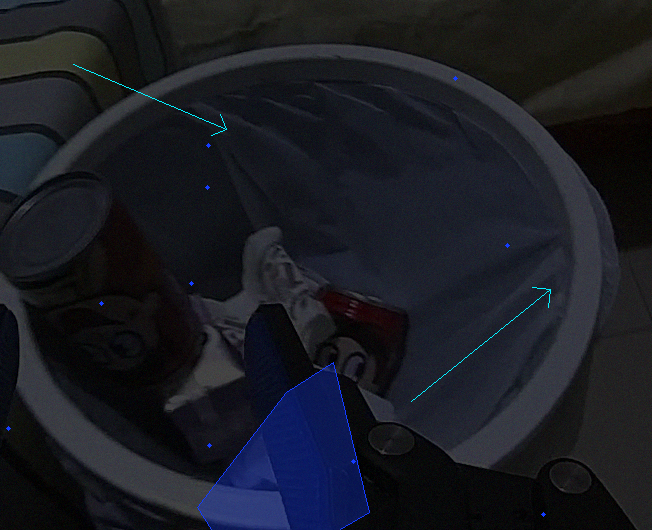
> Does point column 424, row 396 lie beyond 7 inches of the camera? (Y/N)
Y
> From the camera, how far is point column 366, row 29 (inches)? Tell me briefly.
Its depth is about 22.8 inches.
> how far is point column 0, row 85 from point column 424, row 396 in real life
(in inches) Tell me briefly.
I get 11.7 inches.
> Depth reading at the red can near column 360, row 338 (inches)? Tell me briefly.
Roughly 12.5 inches.
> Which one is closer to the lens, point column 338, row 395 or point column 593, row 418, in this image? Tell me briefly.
That's point column 338, row 395.
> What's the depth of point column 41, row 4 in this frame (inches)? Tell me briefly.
Maybe 15.5 inches.
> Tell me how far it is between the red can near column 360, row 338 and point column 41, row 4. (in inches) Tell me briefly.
Straight line: 12.8 inches.
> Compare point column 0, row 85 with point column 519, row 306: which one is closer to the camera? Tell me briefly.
Looks like point column 519, row 306.
